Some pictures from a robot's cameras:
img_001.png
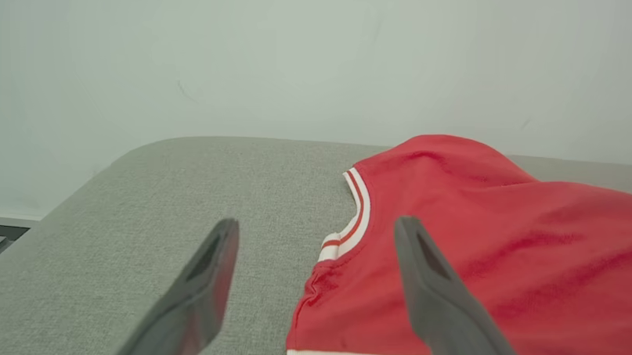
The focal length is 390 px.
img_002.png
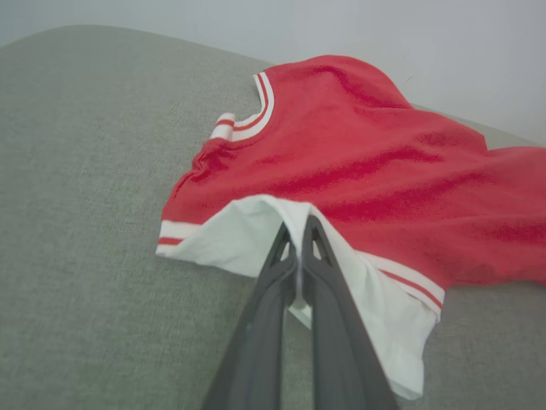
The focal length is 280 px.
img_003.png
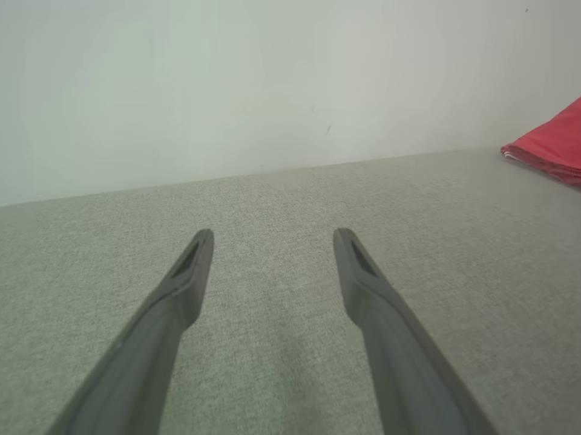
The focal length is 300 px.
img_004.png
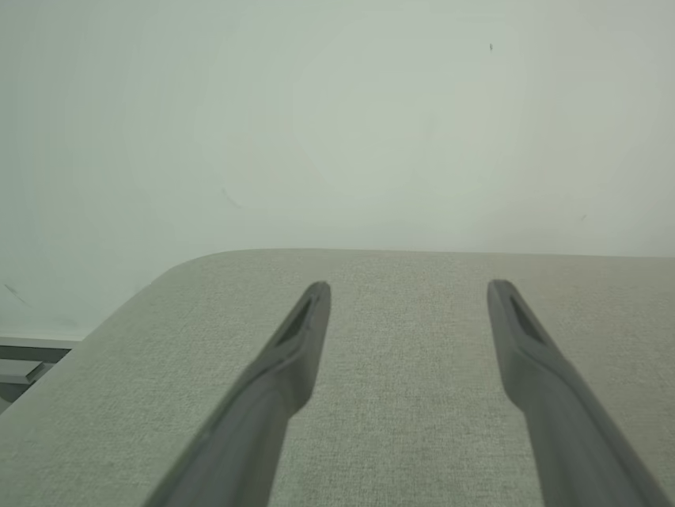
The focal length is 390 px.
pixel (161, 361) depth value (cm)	33.5
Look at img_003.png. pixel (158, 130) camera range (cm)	41.4
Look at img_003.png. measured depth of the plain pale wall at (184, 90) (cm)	40.0
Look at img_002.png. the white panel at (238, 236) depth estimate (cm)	13.5
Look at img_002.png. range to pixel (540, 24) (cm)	46.7
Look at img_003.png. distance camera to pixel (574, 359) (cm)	15.4
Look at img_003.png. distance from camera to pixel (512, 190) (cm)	31.2
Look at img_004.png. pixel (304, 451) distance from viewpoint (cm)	23.9
